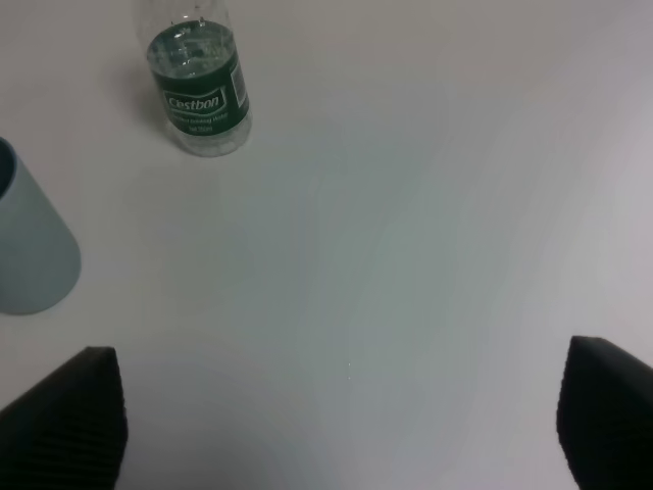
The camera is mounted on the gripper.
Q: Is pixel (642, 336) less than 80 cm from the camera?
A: yes
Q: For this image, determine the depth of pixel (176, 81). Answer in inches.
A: That's 14.7 in.
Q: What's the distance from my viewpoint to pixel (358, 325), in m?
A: Estimated at 0.364 m.
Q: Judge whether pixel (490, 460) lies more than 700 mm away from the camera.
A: no
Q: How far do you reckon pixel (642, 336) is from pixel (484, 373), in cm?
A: roughly 9.3 cm
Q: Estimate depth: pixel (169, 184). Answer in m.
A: Approximately 0.440 m.
